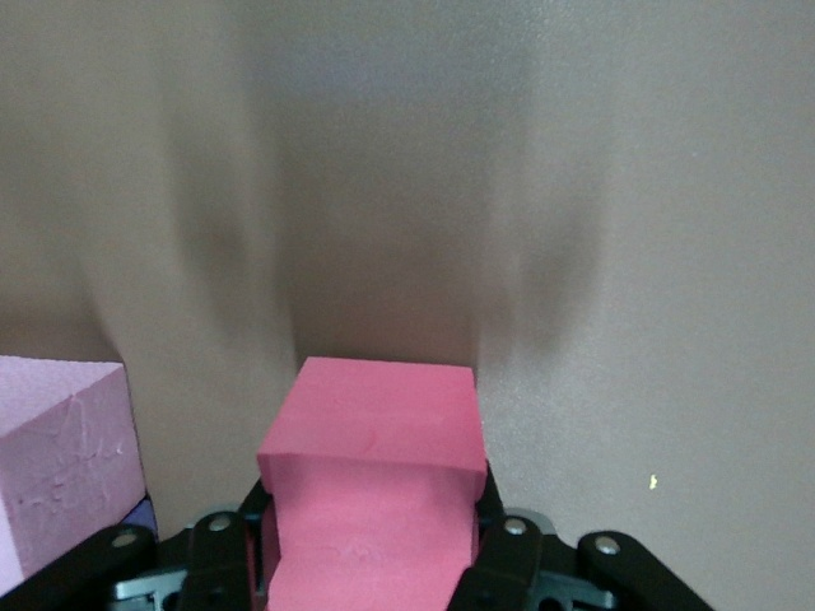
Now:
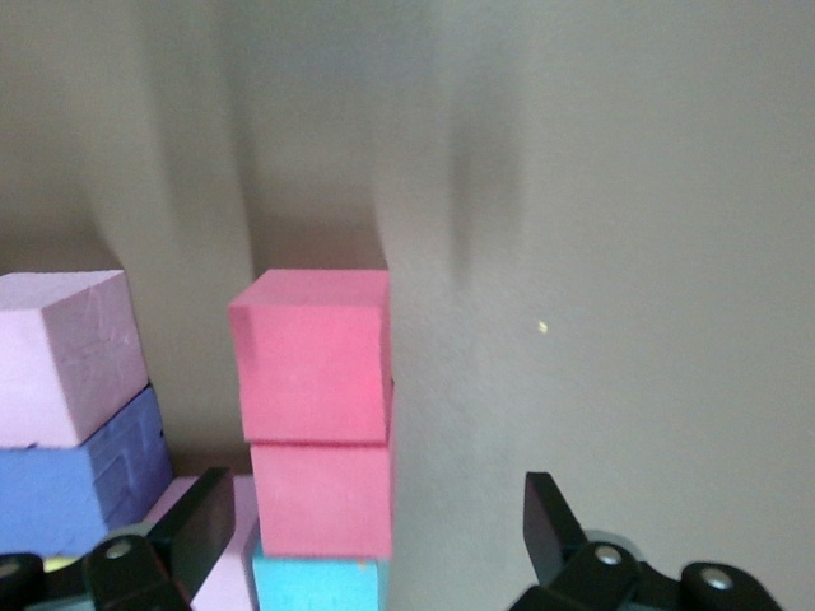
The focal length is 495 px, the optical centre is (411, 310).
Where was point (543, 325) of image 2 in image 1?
[653, 479]
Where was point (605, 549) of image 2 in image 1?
on the gripper
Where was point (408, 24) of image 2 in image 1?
[503, 80]
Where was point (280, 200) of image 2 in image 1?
[317, 295]
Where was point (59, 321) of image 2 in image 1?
[20, 451]
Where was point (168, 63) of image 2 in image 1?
[188, 119]
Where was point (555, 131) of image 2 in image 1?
[699, 231]
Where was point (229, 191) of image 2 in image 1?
[254, 280]
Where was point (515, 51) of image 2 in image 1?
[651, 121]
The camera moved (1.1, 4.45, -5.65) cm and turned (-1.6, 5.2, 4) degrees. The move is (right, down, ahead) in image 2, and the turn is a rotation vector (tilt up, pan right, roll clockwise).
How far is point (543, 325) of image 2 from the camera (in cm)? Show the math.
Same point in image 1: (653, 479)
Lens distortion: small
Corrected for the turn = (653, 479) rotated by (1.6, -5.2, -4) degrees = (608, 443)
Parallax in y = 443 - 325 = 118 px
Pixels from centre = 443 - 310 = 133 px
Depth = (focal length * move down - pixels from centre * move ahead) / parallax = (495 * 4.45 - 133 * (-5.65)) / 118 = (2202.75 - (-751.45)) / 118 = 2954.2 / 118 = 25.0 cm
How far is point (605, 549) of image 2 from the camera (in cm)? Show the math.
Same point in image 1: it moves with the camera, so can't triangulate
Depth ~ 10.6 cm
